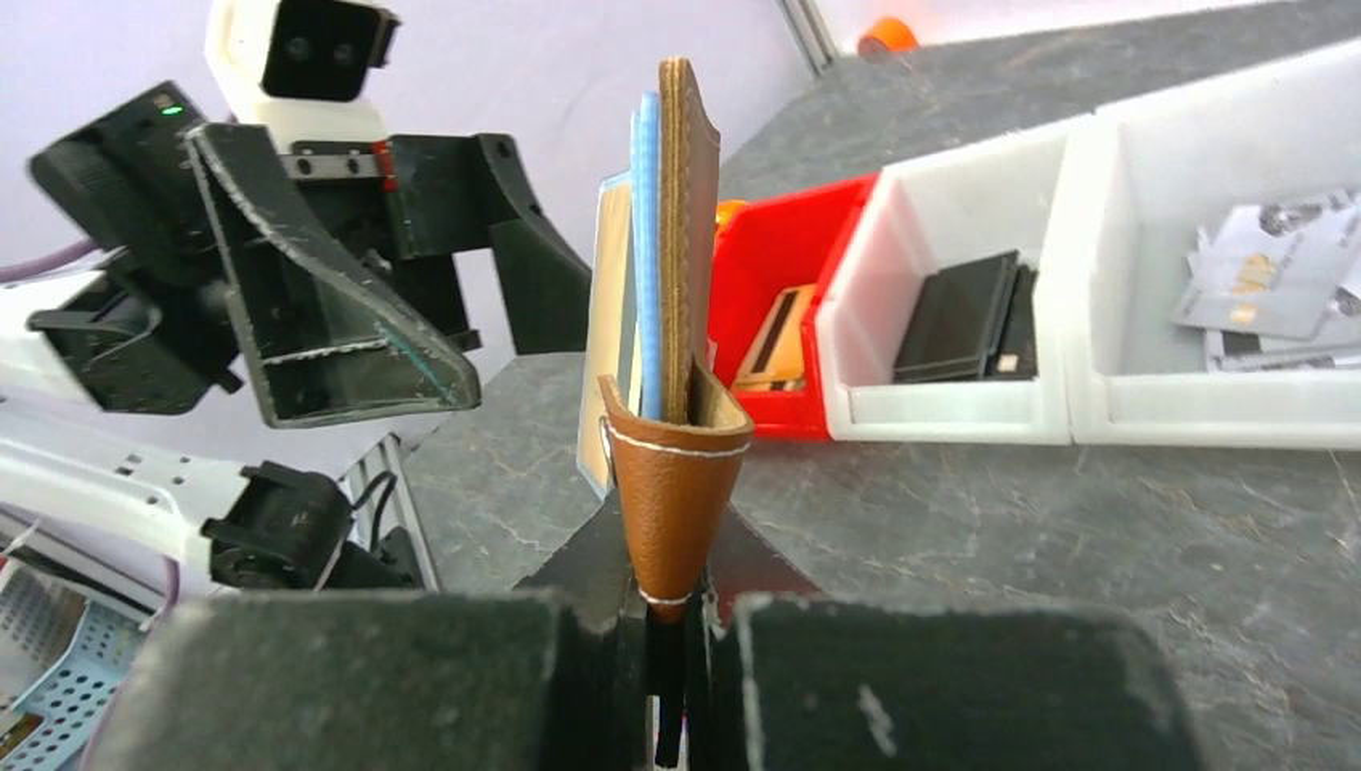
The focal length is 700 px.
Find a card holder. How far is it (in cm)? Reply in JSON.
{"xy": [678, 461], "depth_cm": 7.7}
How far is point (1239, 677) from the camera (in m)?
0.24
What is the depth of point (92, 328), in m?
0.32
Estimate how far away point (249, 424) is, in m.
0.74
